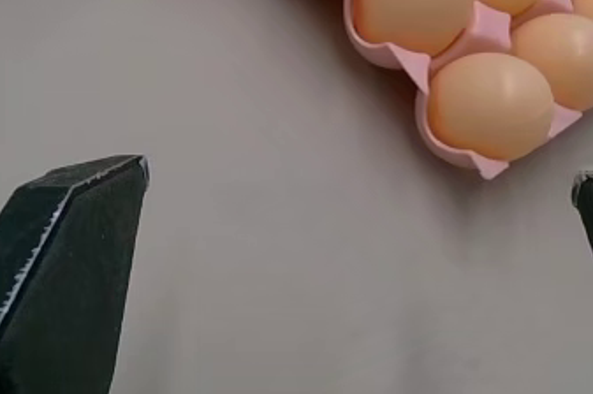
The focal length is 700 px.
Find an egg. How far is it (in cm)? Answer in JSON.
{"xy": [491, 108], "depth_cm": 23.0}
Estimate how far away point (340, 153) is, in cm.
24.4
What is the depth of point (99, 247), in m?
0.083
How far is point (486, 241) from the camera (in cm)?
24.3
